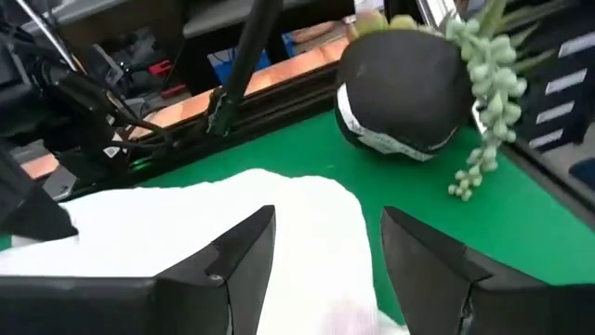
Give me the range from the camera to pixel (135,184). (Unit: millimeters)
333 mm
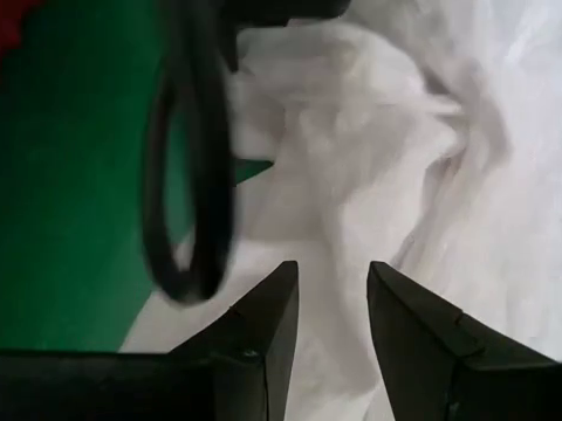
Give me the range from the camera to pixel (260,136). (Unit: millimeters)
228 mm
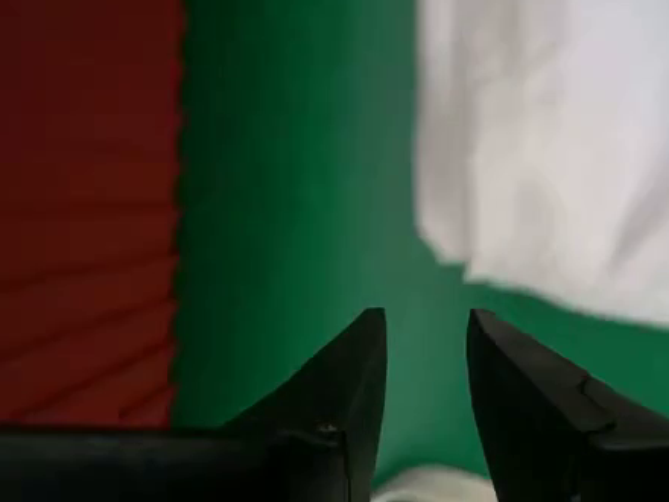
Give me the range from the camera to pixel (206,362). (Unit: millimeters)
353 mm
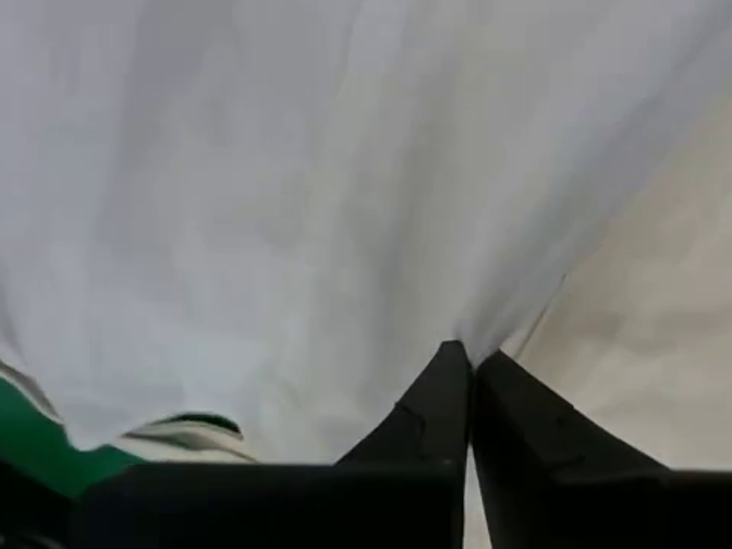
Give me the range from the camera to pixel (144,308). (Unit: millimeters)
194 mm
